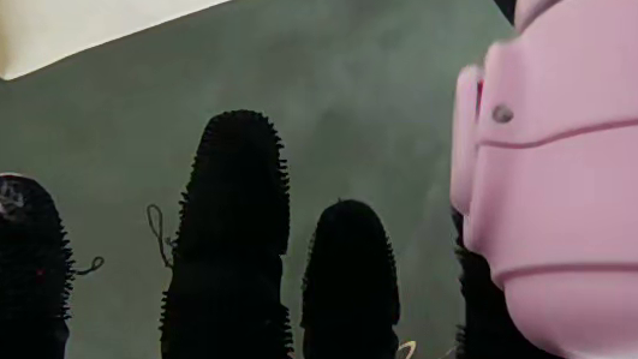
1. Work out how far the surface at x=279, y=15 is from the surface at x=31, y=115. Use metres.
I get 0.285 m.
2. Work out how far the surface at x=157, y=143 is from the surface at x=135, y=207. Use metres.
I get 0.065 m.
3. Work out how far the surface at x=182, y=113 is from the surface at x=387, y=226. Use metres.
I get 0.298 m.
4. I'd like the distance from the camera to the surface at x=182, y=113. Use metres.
About 0.651 m.
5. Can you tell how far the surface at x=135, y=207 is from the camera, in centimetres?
Depth: 62.0 cm.
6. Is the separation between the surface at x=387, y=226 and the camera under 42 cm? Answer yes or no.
no
